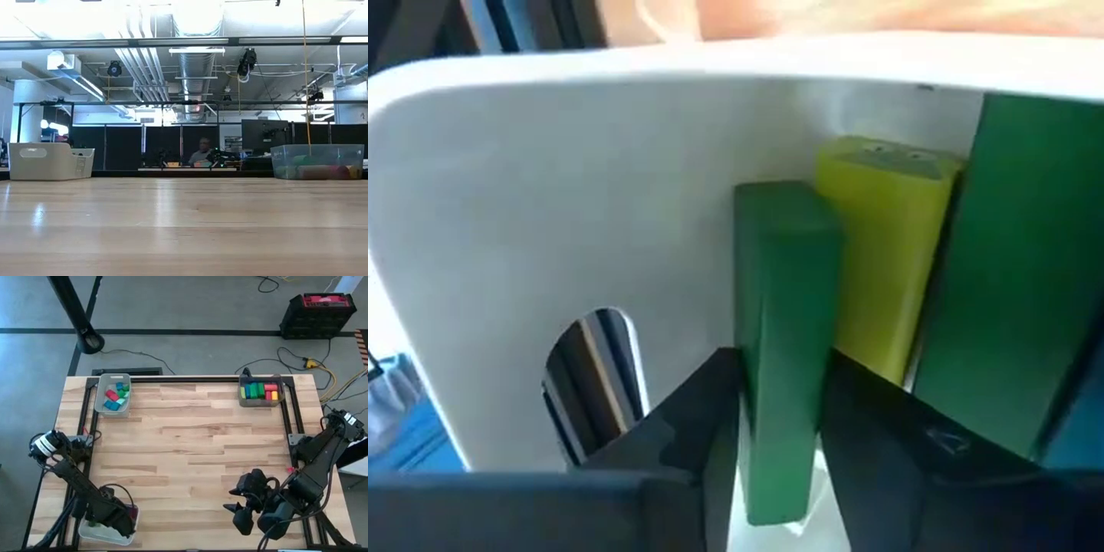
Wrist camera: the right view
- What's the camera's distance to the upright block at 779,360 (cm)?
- 8.9 cm
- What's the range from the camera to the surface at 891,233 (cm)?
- 9.3 cm
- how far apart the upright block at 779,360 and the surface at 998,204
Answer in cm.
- 4.6 cm
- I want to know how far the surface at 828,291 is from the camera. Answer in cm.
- 8.5 cm
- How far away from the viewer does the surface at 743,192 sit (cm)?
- 9.6 cm
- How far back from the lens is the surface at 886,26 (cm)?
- 8.8 cm
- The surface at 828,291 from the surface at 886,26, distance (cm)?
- 4.8 cm
